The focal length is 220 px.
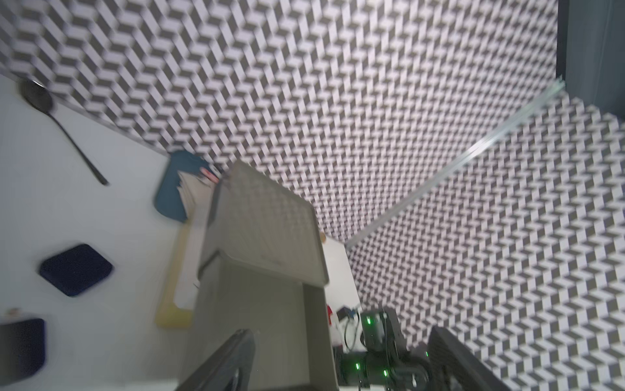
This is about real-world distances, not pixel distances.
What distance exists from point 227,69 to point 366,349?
63.3cm

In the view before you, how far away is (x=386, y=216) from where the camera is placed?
0.975 meters

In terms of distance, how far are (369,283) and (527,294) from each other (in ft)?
1.658

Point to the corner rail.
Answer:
[473,155]

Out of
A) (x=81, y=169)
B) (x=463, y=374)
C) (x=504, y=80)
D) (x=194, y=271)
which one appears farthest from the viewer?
(x=504, y=80)

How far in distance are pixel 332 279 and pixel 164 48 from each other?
0.762 meters

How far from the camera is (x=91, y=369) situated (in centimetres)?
28.6

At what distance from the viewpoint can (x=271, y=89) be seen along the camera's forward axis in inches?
21.05

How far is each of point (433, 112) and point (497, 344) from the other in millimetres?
668

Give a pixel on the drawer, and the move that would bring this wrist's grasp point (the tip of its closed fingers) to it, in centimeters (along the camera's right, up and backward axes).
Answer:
(267, 230), offset (-10.6, 1.6, -27.3)

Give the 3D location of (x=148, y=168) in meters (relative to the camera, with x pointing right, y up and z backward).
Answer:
(-0.407, 0.084, -0.487)

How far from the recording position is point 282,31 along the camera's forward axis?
0.461 meters

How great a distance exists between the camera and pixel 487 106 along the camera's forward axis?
29.13 inches

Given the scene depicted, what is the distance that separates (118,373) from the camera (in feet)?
0.986

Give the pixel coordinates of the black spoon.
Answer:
[37, 98]

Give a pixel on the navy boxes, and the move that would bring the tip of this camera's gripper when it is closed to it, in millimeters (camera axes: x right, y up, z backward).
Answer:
(76, 270), offset (-360, -30, -214)

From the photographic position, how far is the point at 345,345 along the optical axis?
1.503 feet

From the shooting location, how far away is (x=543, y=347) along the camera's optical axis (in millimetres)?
559

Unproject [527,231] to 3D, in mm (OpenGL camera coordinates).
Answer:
(591, -60, -657)

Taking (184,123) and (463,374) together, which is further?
(184,123)

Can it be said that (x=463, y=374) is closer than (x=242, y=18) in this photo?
Yes
